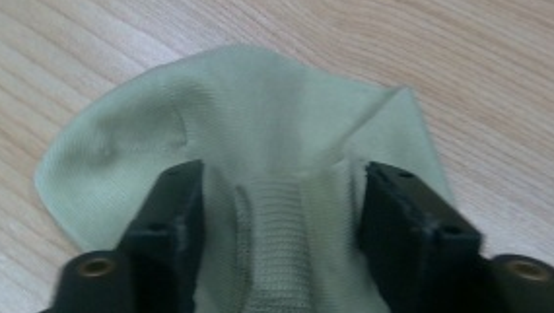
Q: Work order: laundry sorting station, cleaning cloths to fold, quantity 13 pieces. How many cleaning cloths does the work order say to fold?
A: 13 pieces
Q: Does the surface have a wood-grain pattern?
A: Yes, it has a wood-grain pattern.
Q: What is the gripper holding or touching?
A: A pale green cloth
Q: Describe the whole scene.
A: A piece of soft, pale green fabric lies bunched up on a light wood-grain surface. Two dark gripper fingers reach in from the bottom of the view, one on each side of a gathered fold. Nothing else is on the visible part of the surface.
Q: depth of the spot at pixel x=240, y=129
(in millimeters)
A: 97 millimetres
